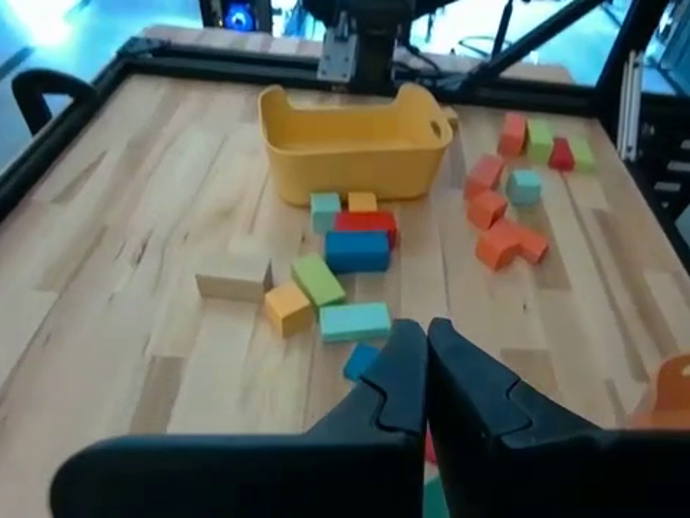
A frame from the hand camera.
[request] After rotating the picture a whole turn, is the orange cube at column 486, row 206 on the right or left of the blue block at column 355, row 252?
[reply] right
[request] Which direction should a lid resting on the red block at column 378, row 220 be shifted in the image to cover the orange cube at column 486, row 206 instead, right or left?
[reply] right
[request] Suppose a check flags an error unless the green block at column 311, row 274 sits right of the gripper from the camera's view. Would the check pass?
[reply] no
